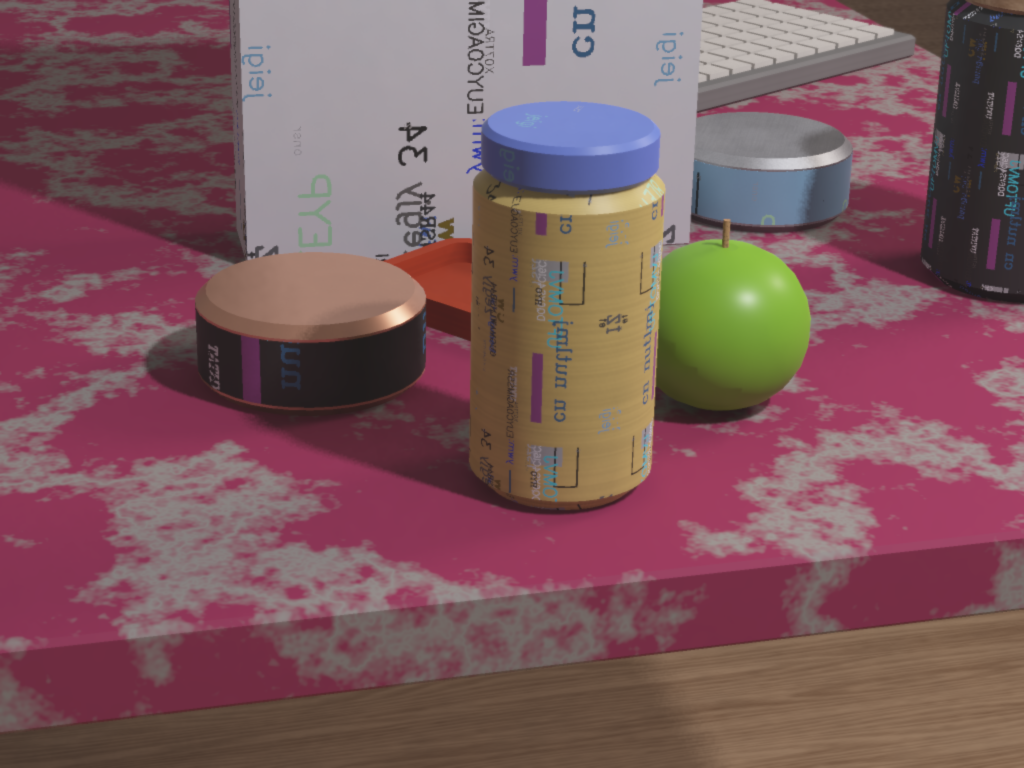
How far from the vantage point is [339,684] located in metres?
0.615

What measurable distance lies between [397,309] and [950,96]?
0.261 metres

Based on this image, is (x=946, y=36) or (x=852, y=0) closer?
(x=946, y=36)

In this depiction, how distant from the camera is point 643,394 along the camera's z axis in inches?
26.00

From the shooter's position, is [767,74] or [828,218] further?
[767,74]

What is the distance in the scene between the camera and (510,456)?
0.659 metres

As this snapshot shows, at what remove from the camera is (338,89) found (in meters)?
0.850

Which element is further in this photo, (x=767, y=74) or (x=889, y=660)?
(x=889, y=660)

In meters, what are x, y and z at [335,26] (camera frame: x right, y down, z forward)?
(-0.073, -0.147, 0.840)

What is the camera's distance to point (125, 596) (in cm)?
60.9

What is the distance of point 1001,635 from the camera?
1812mm

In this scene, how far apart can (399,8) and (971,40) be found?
9.16 inches

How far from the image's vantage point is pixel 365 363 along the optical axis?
0.727 meters

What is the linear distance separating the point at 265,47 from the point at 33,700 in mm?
339

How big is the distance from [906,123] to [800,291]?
0.404m

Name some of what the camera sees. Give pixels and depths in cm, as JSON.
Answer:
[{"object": "jar", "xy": [565, 302], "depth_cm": 63.3}]

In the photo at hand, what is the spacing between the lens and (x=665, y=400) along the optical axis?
2.467ft

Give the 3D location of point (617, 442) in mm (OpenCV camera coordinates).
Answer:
(34, 19, 658)
